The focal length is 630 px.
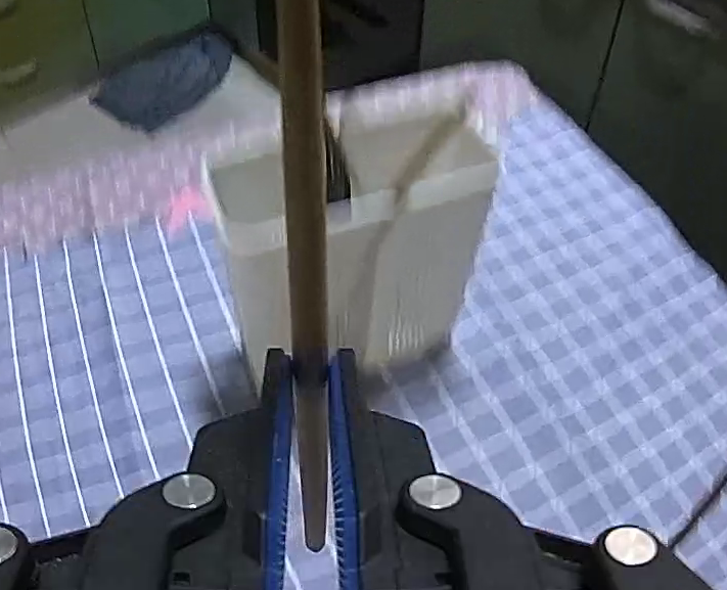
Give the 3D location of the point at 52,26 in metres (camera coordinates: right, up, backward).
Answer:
(-0.862, 0.736, -1.482)

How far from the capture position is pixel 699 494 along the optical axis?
0.360 meters

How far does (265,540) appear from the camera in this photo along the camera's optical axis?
7.9cm

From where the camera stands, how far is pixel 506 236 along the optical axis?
48.9 centimetres

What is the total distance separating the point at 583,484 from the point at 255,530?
33.6 centimetres

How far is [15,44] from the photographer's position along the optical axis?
1435 millimetres

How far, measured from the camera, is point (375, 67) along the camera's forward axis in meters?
1.380

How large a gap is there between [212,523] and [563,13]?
3.305ft

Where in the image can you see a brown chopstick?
(300, 160)

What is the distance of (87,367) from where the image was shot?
15.72 inches

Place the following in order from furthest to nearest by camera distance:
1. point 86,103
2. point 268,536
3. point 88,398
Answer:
point 86,103 → point 88,398 → point 268,536

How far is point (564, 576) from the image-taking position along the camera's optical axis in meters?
0.074

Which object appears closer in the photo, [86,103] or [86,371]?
[86,371]

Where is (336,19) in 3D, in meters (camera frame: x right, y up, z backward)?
(-0.055, 0.642, -1.377)

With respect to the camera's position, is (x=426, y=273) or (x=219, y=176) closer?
(x=219, y=176)

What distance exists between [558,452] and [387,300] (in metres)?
0.152

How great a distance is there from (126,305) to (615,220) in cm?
39.7

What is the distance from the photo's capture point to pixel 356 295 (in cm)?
33.4
